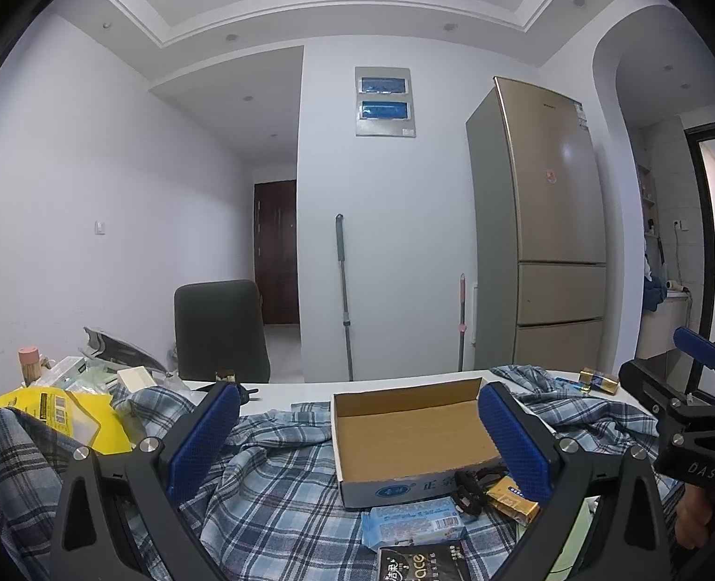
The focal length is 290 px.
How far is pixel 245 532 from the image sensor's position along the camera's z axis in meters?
0.170

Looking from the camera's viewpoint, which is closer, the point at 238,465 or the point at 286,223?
the point at 238,465

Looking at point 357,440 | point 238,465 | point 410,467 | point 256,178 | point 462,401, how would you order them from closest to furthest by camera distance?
point 238,465 → point 410,467 → point 357,440 → point 462,401 → point 256,178

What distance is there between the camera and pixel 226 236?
317.0 cm

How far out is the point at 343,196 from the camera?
4.710 ft

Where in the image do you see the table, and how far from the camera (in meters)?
[309, 393], 0.488 meters

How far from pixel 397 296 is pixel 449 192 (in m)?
0.632

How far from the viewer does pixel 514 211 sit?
0.977 meters

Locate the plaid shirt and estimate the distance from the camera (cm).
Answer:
(276, 490), 23.6 cm

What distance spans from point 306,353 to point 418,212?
0.954 meters

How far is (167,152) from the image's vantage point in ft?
6.013

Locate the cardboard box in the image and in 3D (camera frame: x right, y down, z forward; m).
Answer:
(407,434), at (0.066, 0.188, 0.340)

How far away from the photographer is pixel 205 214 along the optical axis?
2.632m

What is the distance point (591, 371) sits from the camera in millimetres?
408

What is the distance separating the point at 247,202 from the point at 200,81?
7.704ft

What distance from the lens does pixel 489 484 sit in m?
0.216

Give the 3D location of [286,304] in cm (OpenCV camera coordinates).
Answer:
(-102.7, 20.3, 407.0)

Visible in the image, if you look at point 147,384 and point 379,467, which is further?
point 147,384

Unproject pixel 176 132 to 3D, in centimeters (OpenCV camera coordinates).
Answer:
(-161.7, -143.4, 190.8)

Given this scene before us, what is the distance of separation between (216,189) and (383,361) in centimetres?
268.7
